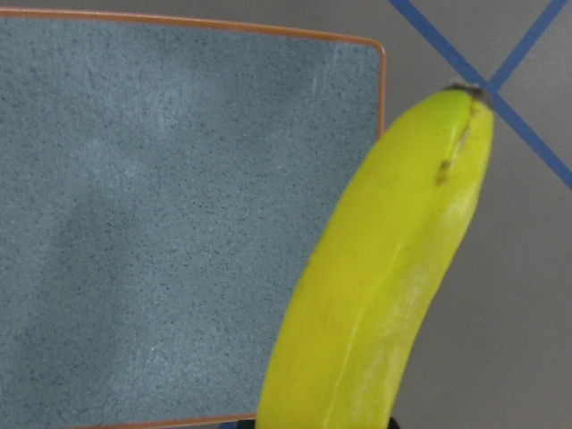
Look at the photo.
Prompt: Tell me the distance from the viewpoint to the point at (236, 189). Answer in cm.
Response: 23 cm

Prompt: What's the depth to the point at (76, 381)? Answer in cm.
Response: 22 cm

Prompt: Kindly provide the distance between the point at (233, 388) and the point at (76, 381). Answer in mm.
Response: 83 mm

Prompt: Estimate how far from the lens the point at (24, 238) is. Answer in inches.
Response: 8 in

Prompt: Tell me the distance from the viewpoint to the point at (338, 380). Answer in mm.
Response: 110 mm

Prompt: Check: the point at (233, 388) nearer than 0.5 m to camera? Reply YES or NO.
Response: YES

